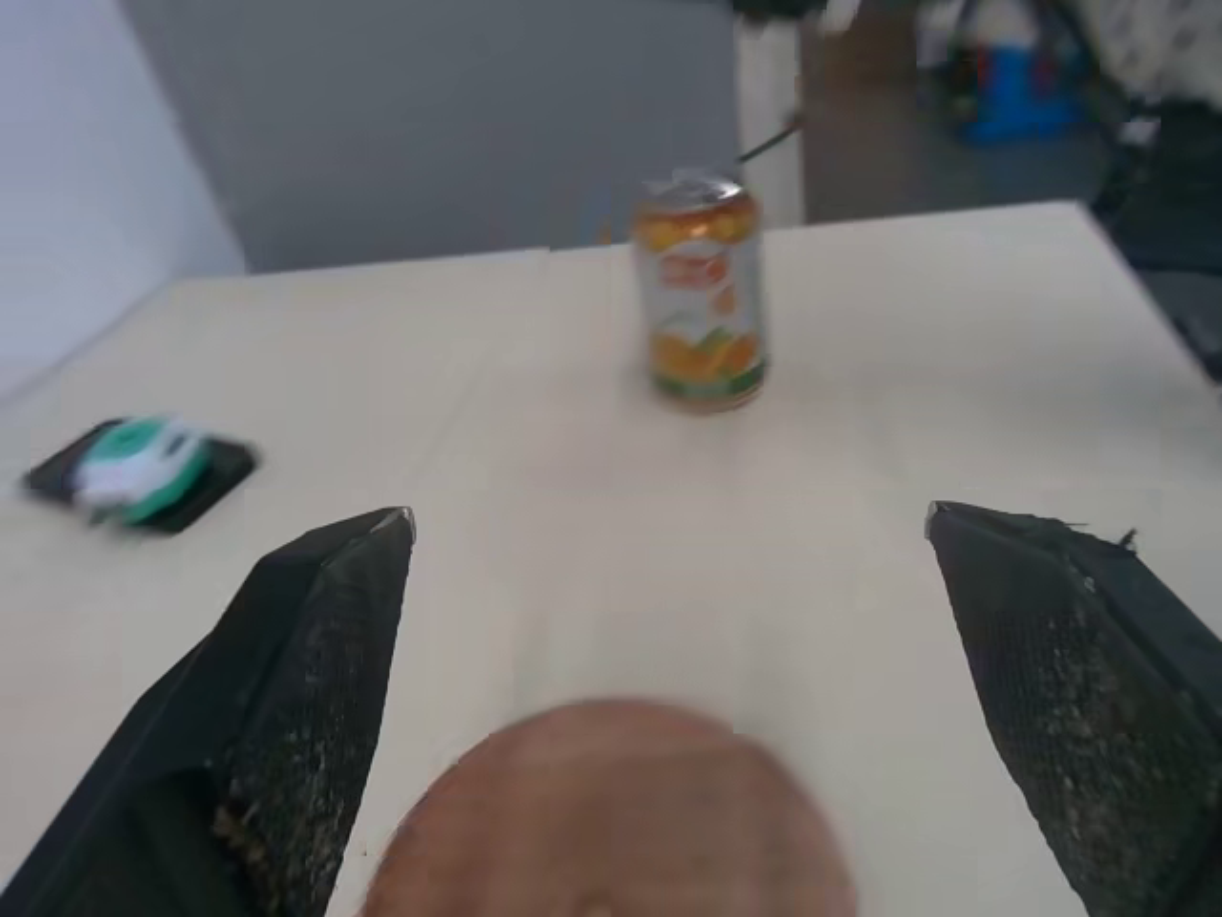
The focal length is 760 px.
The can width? 6.0 cm
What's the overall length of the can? 11.8 cm
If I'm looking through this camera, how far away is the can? 36.8 cm
